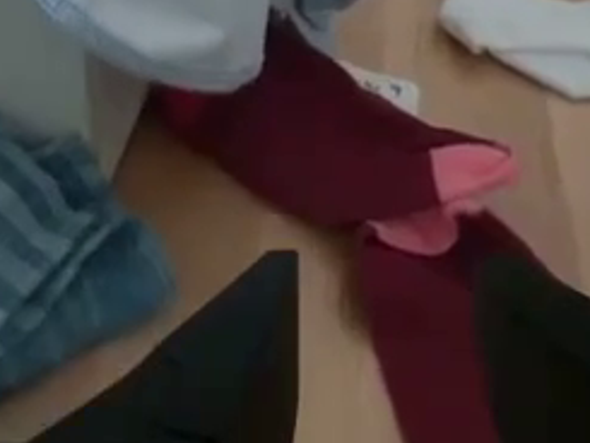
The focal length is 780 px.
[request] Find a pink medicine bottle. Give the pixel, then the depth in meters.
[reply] no pink medicine bottle in view
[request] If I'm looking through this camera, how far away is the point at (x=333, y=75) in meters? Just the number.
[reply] 0.337
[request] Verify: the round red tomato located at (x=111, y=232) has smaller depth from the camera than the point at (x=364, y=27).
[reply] no round red tomato in this image
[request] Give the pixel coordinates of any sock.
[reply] (x=386, y=196)
